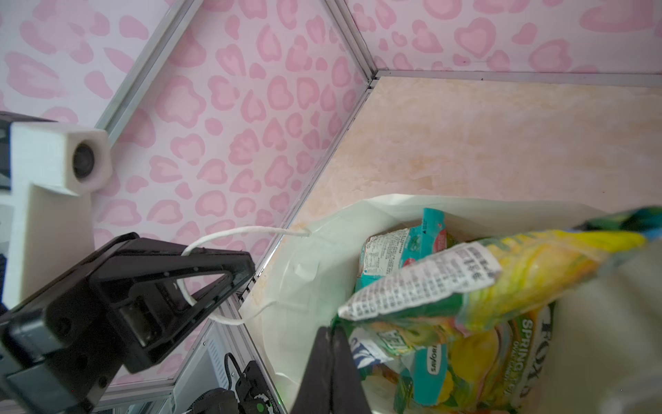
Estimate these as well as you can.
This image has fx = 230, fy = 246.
distance camera the surface at 122,258
[cm] A rough figure will do. Answer in a sentence.
Answer: Its depth is about 13 centimetres.
As seen in the photo, which lies farther from the camera: the surface at 127,346 or the surface at 471,50? Answer in a sentence.
Answer: I'd go with the surface at 471,50.
What's the additional depth of the surface at 349,220 compared with the surface at 322,356, in cm? A rough figure will do. Tell me briefly.
Answer: 16 centimetres more distance.
